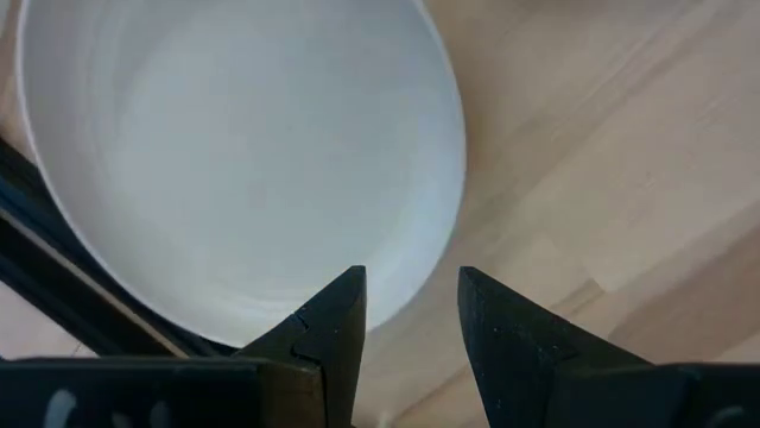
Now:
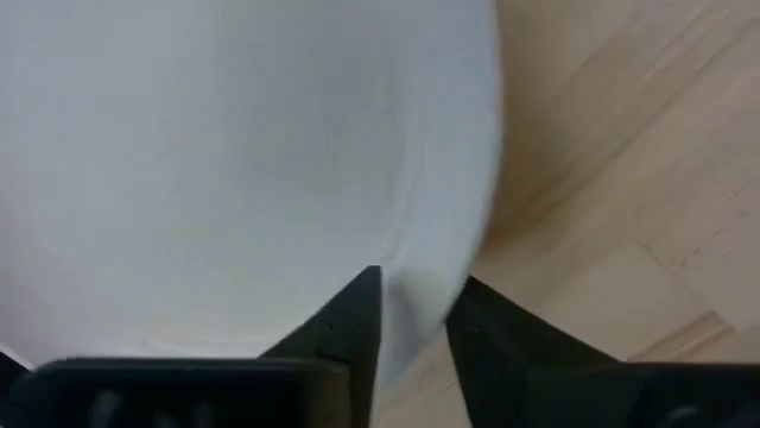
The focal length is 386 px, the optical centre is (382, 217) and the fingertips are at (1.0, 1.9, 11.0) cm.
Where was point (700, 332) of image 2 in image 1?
[585, 293]
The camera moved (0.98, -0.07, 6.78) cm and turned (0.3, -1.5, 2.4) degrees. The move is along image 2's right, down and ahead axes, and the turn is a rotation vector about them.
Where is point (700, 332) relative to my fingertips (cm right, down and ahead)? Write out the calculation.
In image 1: (585, 293)
Lens distortion: small
With the camera's turn undone = (585, 293) rotated by (-0.3, 1.5, -2.4) degrees = (601, 287)
Shift in x = 601 − 700 = -99 px
Pixels from centre = 601 − 382 = 219 px
Depth = (focal length × move right − pixels from centre × move ahead) ÷ shift = (386 × 0.98 − 219 × 6.78) ÷ (-99) = (378.28 − 1484.82) ÷ (-99) = -1106.54 ÷ (-99) = 11.2 cm
Right of the camera ≈ 9.4 cm
Down from the camera ≈ 3.4 cm
From the fingertips = (right, down, depth) − fingertips = (9.4, 3.4, 11.2) − (1.0, 1.9, 11.0) = (8.4, 1.5, 0.2) cm
Between the fingers? no
